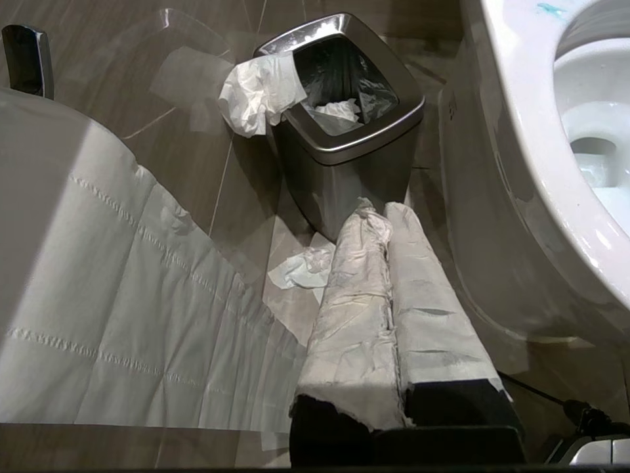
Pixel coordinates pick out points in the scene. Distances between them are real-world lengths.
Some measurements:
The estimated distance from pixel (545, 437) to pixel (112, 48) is 75.2 centimeters.
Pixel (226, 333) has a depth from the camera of 29.4 centimeters.
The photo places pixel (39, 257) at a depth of 13.8 centimeters.
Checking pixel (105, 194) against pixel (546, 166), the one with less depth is pixel (105, 194).
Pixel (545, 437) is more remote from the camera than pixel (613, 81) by 11.4 centimeters.
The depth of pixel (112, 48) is 31.6 centimeters.
